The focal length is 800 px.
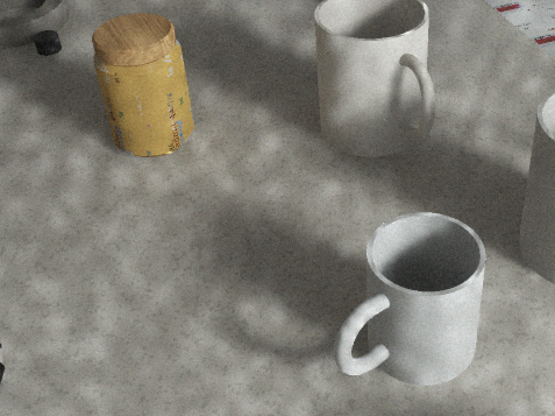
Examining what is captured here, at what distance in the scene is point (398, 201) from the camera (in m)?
0.612

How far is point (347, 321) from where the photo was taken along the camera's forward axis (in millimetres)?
441

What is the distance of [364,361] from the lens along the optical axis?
46.8 cm

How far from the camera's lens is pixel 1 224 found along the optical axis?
0.631 m

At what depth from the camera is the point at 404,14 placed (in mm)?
653

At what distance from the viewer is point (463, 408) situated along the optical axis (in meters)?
0.468

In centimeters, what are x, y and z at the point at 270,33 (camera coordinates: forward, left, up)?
(83.1, 0.7, 18.3)

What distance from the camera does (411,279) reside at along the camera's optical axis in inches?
20.32

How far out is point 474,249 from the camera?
467mm

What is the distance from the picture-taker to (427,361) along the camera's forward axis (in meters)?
0.468
